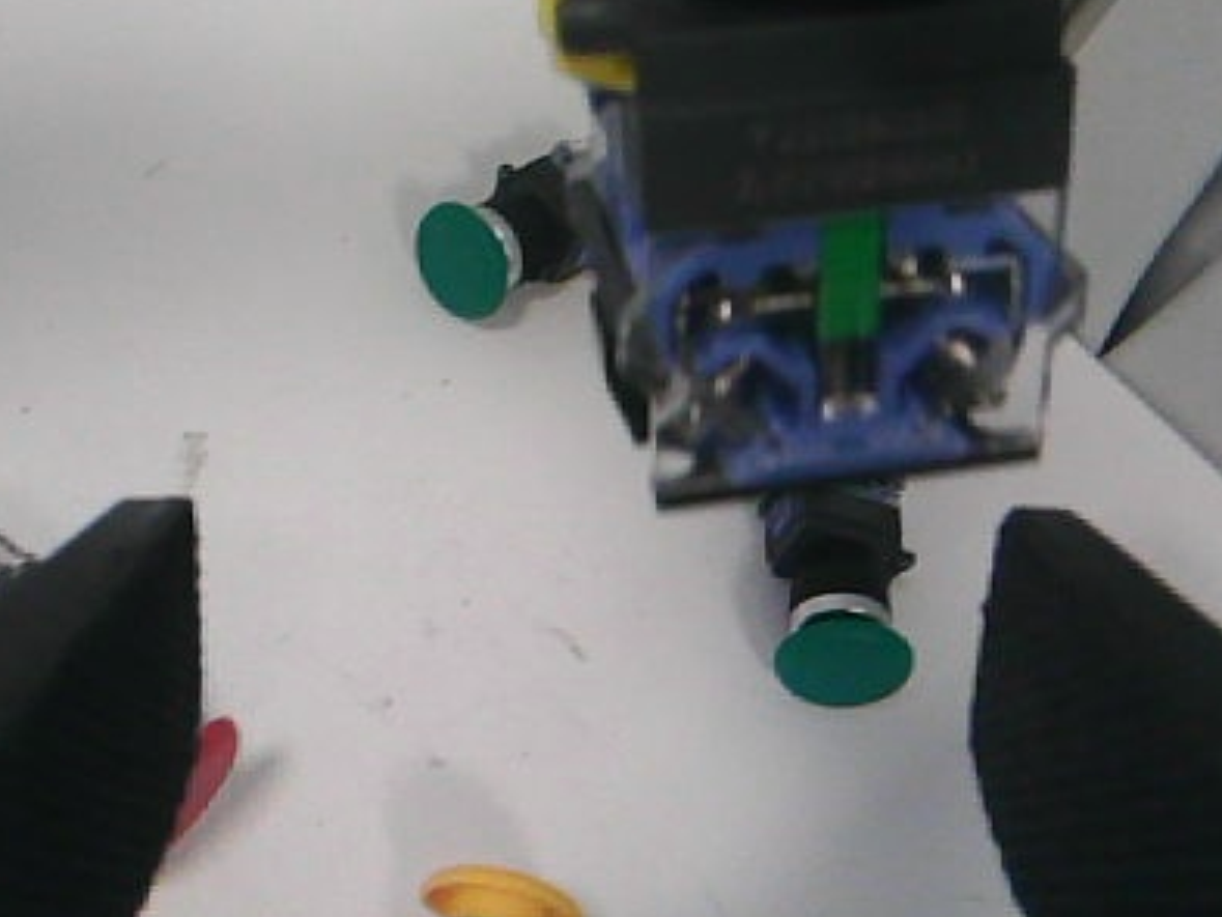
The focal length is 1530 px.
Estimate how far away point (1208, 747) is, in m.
0.082
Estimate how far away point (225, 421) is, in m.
0.438
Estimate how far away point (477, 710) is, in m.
0.408
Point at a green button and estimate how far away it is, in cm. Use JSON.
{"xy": [844, 660], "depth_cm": 42.8}
